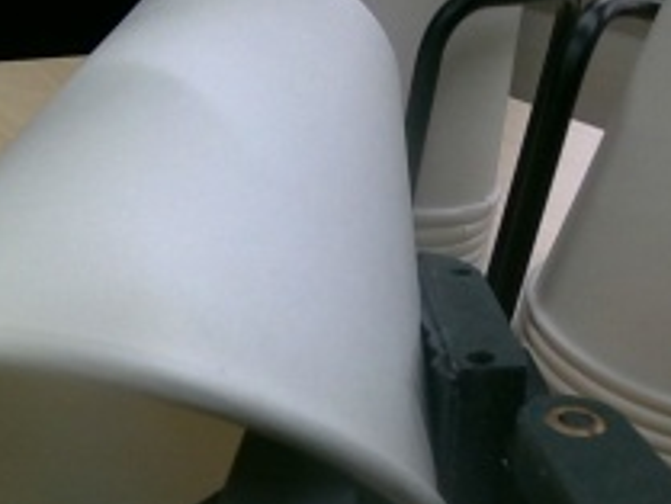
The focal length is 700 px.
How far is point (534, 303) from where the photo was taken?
183 mm

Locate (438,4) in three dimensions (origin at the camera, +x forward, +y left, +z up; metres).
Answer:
(0.185, -0.027, 0.065)

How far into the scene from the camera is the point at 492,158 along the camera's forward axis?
212mm

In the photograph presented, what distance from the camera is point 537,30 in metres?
1.661

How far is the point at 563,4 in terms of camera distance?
0.183 metres

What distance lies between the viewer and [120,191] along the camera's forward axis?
6.0cm

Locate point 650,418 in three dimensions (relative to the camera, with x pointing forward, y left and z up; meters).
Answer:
(0.157, -0.071, -0.038)

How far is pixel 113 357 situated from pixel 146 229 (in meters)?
0.013

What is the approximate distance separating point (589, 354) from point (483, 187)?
0.066 metres

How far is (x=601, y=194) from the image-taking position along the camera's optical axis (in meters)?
0.164

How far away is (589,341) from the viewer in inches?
6.47

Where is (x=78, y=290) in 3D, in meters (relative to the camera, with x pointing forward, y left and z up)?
(0.050, 0.019, -0.003)

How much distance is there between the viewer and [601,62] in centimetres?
157.4

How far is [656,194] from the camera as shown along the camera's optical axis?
0.149 m
